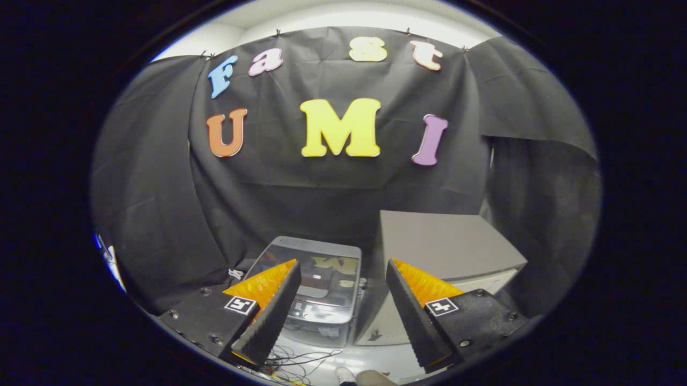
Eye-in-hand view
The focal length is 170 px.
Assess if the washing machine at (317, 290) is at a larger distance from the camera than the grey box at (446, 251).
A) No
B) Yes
B
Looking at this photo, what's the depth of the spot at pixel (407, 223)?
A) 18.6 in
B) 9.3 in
A
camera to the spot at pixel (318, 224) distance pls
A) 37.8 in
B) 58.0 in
A
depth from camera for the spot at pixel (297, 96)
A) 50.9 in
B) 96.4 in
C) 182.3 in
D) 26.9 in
D
